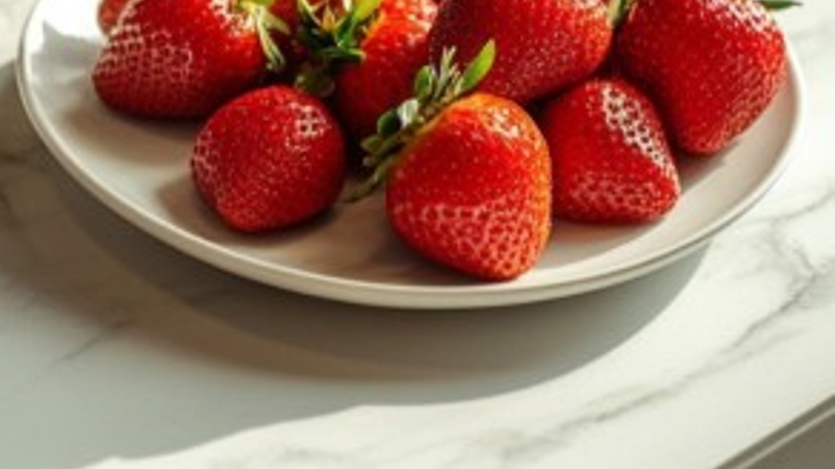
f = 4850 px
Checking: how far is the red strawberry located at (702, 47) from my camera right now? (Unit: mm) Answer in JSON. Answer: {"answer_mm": 985}
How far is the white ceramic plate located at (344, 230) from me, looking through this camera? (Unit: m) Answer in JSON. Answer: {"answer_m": 0.980}
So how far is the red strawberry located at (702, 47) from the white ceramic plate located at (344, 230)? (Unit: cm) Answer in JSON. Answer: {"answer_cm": 8.2}
